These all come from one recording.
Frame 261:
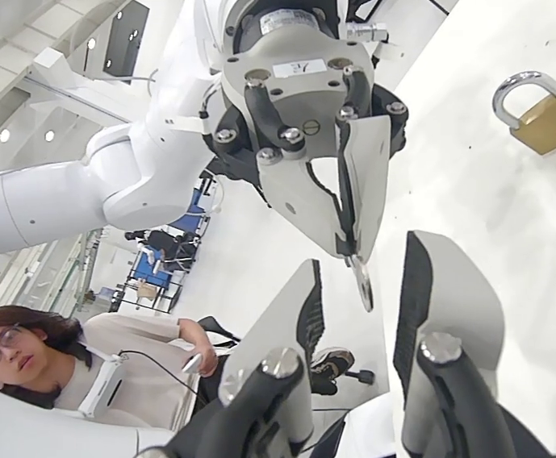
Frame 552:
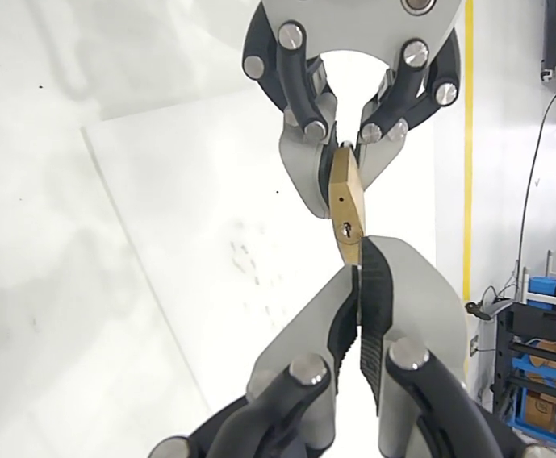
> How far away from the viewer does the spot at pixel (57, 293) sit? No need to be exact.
About 25 centimeters.
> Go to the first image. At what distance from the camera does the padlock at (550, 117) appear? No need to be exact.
About 22 centimeters.
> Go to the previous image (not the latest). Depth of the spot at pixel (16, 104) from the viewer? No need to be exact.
About 481 centimeters.
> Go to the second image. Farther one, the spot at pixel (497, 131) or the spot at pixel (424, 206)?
The spot at pixel (497, 131).
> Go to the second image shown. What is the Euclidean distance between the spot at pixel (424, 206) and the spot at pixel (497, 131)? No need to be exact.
About 213 centimeters.
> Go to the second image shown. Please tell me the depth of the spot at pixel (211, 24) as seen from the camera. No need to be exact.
About 28 centimeters.
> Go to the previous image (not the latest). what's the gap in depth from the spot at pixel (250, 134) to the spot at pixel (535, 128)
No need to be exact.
About 5 centimeters.
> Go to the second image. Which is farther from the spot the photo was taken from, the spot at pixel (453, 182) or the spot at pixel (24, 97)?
The spot at pixel (453, 182).
